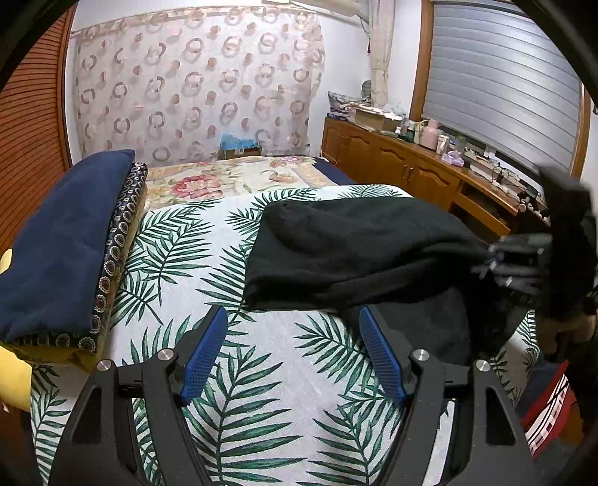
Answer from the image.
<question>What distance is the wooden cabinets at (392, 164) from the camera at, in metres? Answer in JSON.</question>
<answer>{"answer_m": 1.39}</answer>
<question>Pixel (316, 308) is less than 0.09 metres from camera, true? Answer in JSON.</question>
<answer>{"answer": false}</answer>
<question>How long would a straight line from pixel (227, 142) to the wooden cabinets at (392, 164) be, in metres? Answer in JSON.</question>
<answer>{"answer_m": 1.28}</answer>
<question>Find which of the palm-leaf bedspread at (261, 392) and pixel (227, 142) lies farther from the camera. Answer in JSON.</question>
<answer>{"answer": "pixel (227, 142)"}</answer>
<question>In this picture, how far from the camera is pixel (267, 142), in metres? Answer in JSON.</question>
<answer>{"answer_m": 1.87}</answer>
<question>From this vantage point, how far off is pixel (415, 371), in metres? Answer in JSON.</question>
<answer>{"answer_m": 0.07}</answer>
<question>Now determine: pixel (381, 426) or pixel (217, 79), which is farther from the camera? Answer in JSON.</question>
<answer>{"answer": "pixel (217, 79)"}</answer>
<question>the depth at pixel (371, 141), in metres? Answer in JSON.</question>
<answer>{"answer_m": 1.51}</answer>
